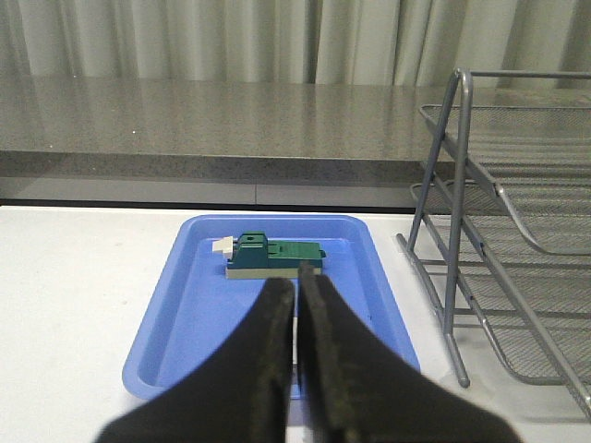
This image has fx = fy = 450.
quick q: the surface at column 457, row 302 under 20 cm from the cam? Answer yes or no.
no
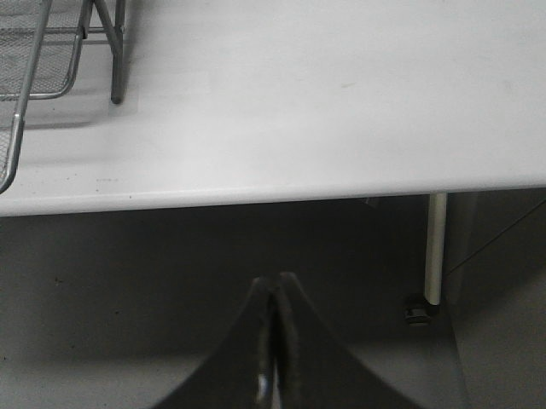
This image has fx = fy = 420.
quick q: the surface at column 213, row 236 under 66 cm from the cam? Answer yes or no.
no
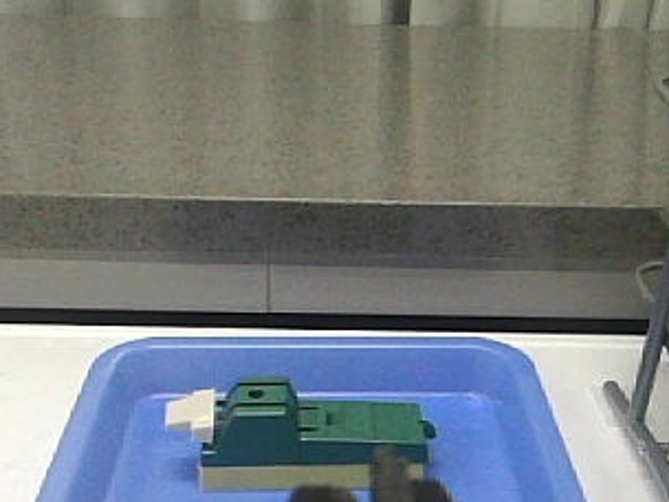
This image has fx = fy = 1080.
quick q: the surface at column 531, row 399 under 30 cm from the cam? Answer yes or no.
no
